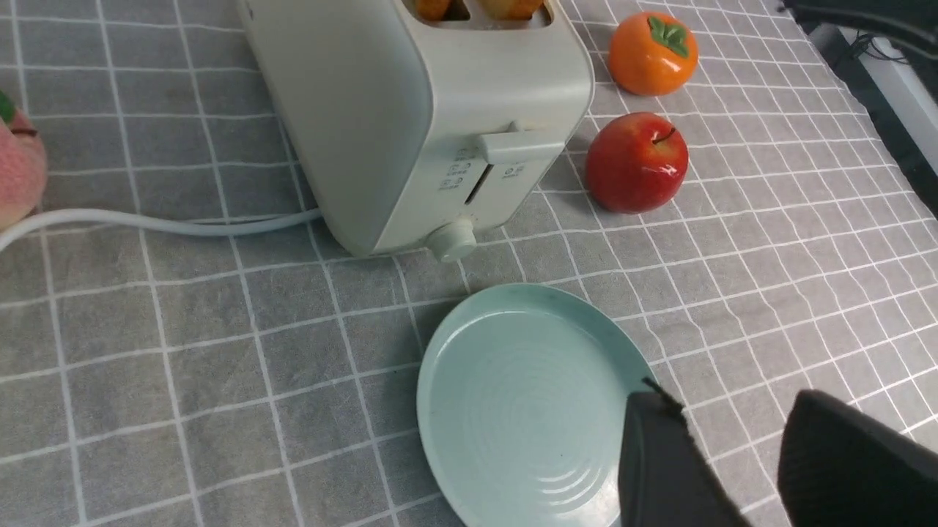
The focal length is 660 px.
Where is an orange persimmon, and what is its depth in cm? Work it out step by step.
Location: (653, 48)
Endpoints: (610, 48), (697, 60)
Apparent span = sqrt((697 - 610)**2 + (60 - 48)**2) = 88 px
Actual span ~ 8.3 cm
Distance = focal length * actual span / apparent span = 660 * 8.3 / 88 = 62.3 cm
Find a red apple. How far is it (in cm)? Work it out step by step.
Location: (636, 156)
Endpoints: (585, 162), (687, 162)
Apparent span = 687 - 585 = 102 px
Actual span ~ 7.9 cm
Distance = focal length * actual span / apparent span = 660 * 7.9 / 102 = 51.1 cm
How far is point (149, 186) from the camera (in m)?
0.398
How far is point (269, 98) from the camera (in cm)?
46.6
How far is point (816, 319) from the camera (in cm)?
61.4
